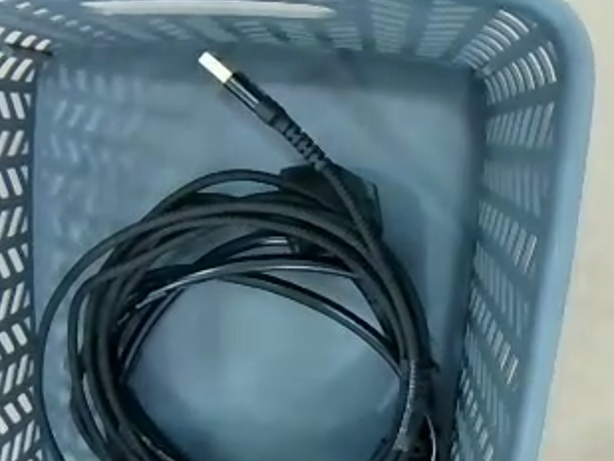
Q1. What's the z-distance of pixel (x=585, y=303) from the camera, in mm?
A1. 302 mm

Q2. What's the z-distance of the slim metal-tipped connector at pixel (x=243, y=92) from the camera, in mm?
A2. 300 mm

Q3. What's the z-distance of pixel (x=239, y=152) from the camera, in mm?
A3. 308 mm

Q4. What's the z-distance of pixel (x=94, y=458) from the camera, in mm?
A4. 335 mm

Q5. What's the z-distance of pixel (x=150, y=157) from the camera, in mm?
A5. 312 mm

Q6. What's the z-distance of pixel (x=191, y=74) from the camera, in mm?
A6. 304 mm

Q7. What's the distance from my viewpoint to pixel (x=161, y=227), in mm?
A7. 304 mm

